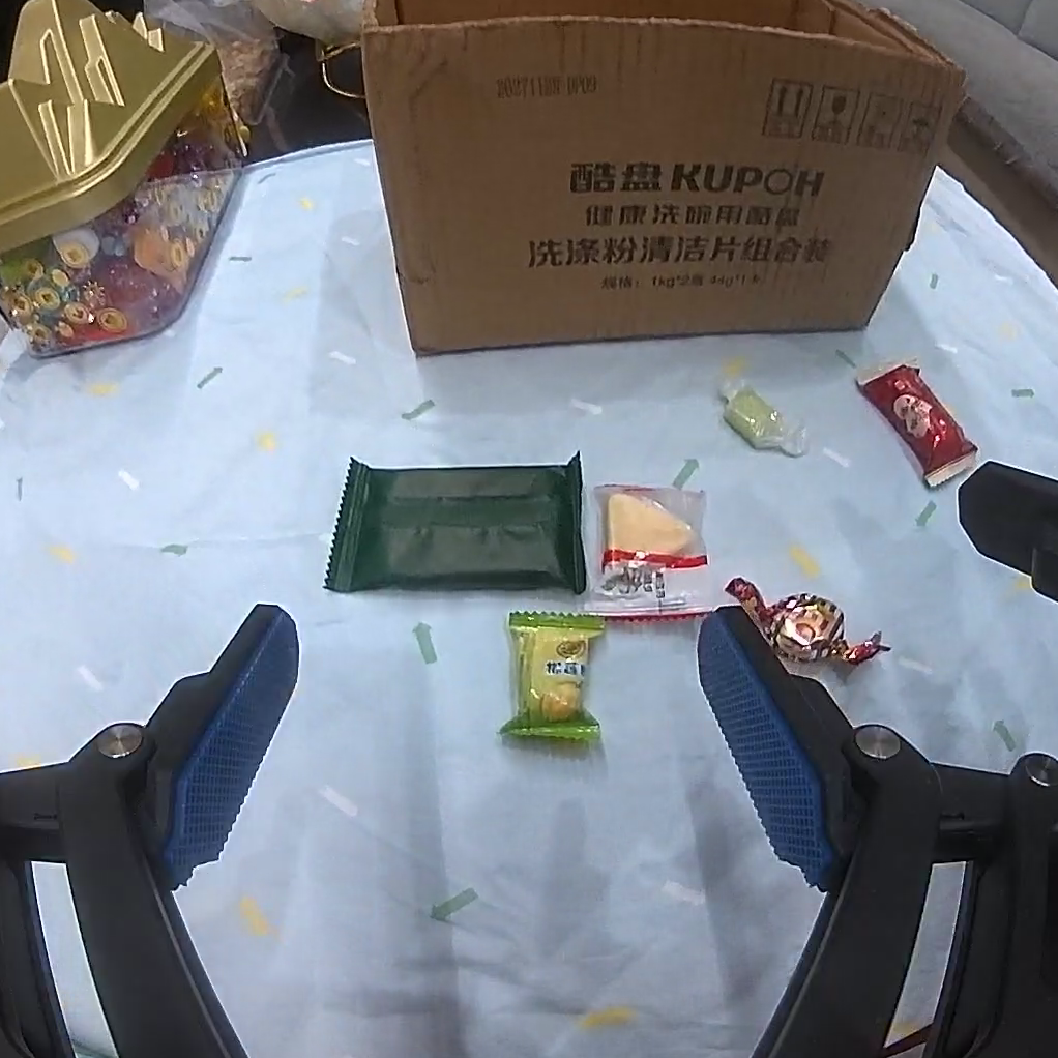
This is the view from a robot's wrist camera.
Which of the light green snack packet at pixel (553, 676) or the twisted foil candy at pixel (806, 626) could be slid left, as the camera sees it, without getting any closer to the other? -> the light green snack packet
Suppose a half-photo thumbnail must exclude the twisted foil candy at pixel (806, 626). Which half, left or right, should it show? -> left
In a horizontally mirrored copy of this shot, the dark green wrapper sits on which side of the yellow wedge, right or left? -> right
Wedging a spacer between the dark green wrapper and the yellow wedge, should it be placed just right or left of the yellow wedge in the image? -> left
